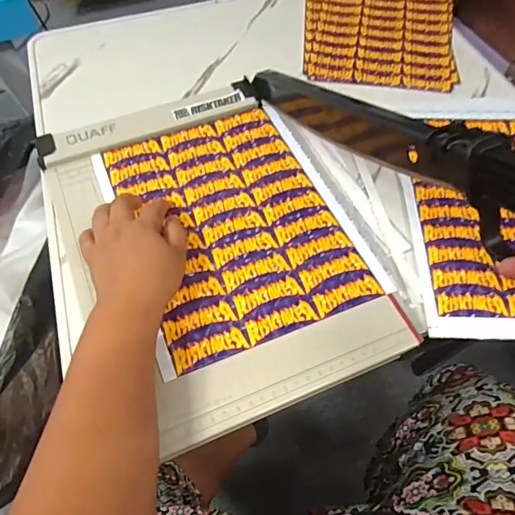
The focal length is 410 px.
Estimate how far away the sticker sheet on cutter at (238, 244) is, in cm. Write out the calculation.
Opposite edges: (160, 369), (387, 292)
True size parallel to the image plane ≈ 22.9 cm
Size in the image = sqrt((387 - 160)^2 + (369 - 292)^2) = 240 px
Depth = focal length * true size / size in the image = 410 * 22.9 / 240 = 39.1 cm
